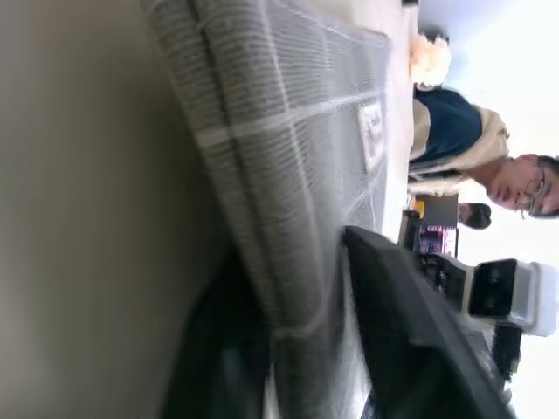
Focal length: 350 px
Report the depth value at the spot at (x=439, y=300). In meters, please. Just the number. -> 0.064
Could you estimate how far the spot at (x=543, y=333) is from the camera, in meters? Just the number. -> 0.225
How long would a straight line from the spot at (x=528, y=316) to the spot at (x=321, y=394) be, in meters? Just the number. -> 0.222
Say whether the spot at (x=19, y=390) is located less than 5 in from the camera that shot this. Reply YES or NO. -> YES
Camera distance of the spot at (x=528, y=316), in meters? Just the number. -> 0.227
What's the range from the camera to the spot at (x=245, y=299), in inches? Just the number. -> 2.4
